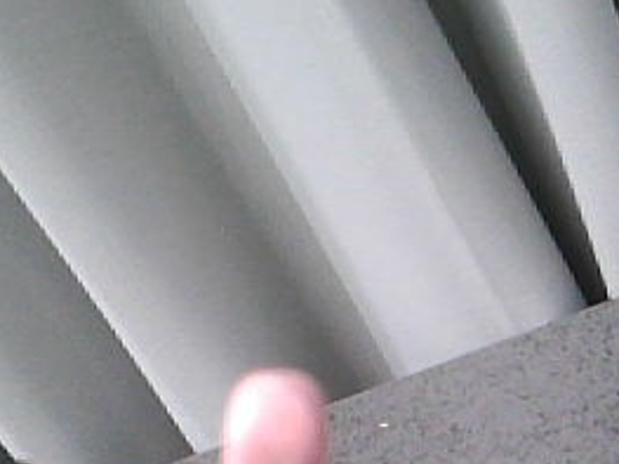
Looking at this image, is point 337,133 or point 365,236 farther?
point 365,236

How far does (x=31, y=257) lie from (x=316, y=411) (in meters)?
0.452

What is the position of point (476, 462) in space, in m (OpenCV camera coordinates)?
(0.060, 0.083, 0.415)

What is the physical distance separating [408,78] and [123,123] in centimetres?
12.1

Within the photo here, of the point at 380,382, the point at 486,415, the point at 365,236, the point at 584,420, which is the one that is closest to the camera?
the point at 584,420

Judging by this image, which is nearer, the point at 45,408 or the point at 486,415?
the point at 486,415

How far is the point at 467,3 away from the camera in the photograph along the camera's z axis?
43.0cm

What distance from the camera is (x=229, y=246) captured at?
0.501 metres

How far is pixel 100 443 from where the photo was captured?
55.7cm

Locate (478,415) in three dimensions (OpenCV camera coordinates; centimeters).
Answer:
(6.4, 7.0, 43.8)

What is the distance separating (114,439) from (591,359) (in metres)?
0.241

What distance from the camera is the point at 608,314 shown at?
0.448 metres

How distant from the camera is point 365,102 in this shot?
42.8cm

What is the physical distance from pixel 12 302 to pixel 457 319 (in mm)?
200

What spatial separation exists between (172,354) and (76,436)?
0.085 m

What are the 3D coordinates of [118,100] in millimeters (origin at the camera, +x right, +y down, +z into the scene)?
(-76, -53, 466)

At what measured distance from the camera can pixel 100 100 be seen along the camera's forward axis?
46.2 cm

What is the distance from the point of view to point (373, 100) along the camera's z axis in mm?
426

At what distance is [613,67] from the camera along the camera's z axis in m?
0.417

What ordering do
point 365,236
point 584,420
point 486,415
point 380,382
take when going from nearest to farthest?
1. point 584,420
2. point 486,415
3. point 365,236
4. point 380,382

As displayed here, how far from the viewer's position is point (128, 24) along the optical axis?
1.527 ft

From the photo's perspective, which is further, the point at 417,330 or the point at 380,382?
the point at 380,382

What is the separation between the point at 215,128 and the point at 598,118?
158mm
